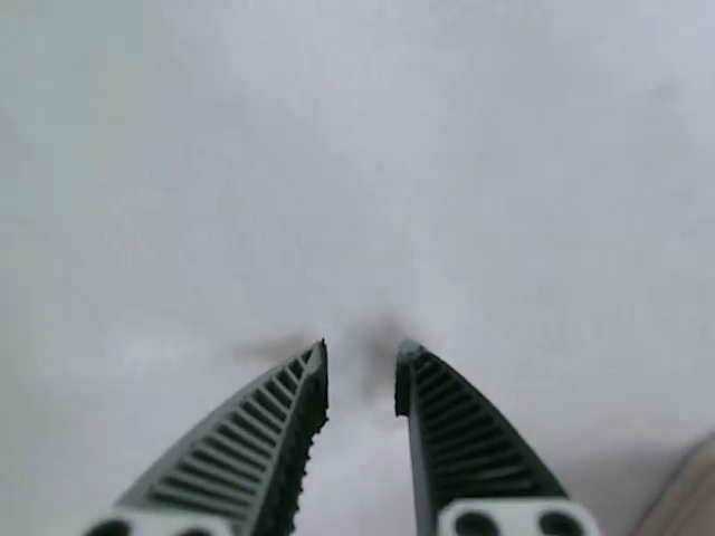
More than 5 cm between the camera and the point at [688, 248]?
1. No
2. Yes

2. Yes

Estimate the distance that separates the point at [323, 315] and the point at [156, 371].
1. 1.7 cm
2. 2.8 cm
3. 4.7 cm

3. 4.7 cm

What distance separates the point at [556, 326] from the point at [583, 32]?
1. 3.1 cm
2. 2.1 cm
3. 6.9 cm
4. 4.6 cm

3. 6.9 cm

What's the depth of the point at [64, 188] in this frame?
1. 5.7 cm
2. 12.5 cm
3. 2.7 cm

2. 12.5 cm

